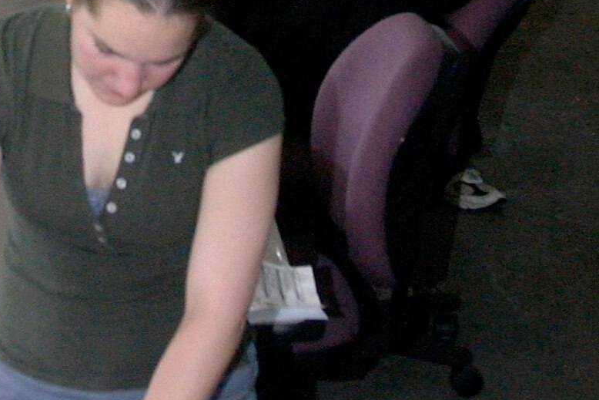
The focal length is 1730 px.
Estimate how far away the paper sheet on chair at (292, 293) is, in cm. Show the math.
Opposite edges: (247, 316), (327, 316)
Physical size ≈ 11.5 cm
Size in pixels = 327 - 247 = 80 px
Distance from the camera = focal length * physical size / size in pixels = 1730 * 11.5 / 80 = 248.7 cm
